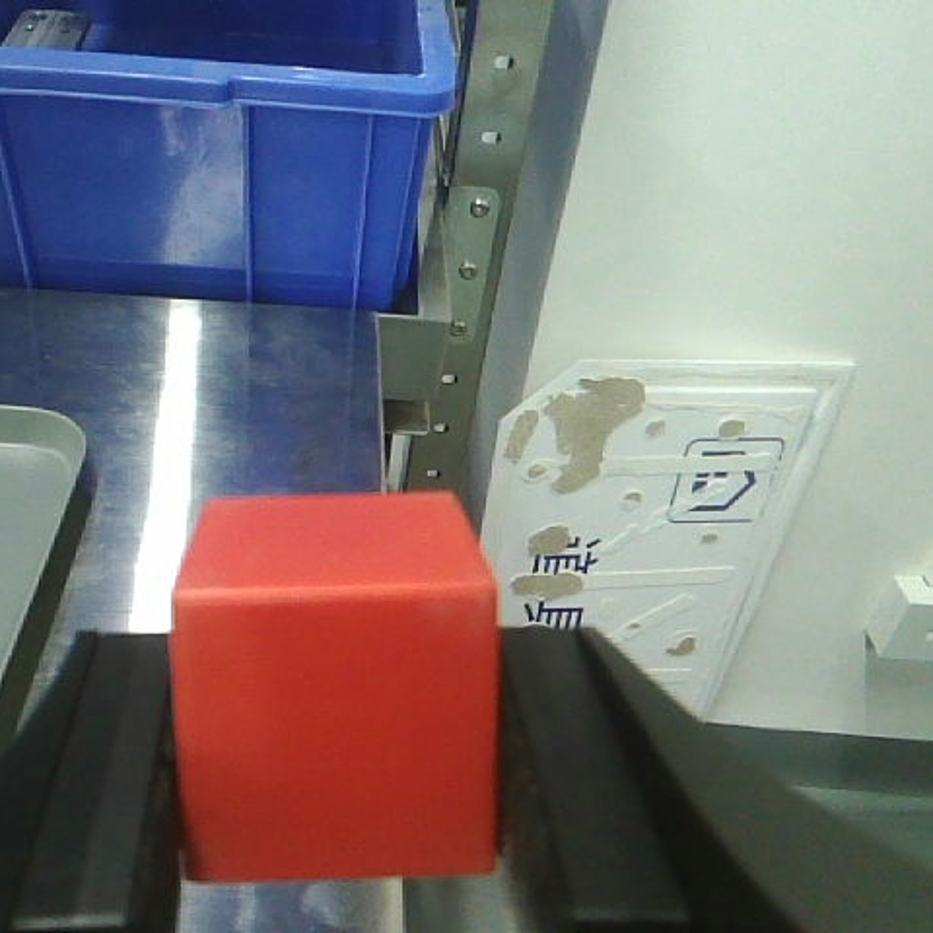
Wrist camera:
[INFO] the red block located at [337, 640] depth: 3.8 inches
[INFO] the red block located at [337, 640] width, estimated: 1.3 inches
